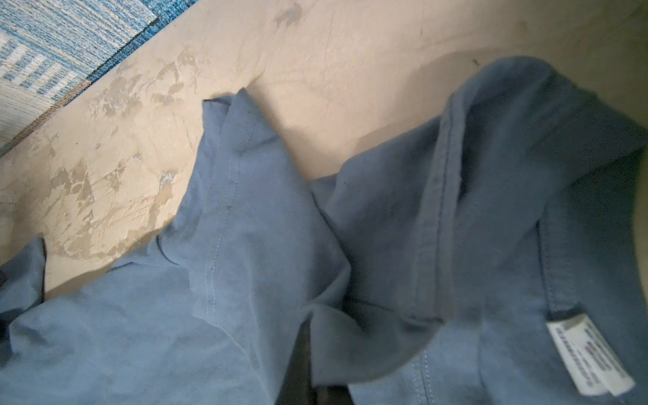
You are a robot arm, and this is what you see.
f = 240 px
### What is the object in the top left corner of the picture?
It appears to be a patterned blue and pale textile, such as a rug or carpet.

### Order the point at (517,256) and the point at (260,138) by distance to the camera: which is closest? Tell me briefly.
That would be the point at (517,256).

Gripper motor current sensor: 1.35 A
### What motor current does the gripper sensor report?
The gripper motor current sensor reports 1.35 A.

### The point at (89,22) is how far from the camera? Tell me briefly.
The depth is 23.9 cm.

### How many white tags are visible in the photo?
One tag

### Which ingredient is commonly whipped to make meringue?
Egg whites

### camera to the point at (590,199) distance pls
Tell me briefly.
About 11.1 cm from the camera.

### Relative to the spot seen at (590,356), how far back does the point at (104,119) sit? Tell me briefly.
The point at (104,119) sits 14.8 cm further back.

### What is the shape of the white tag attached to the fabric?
Roughly rectangular

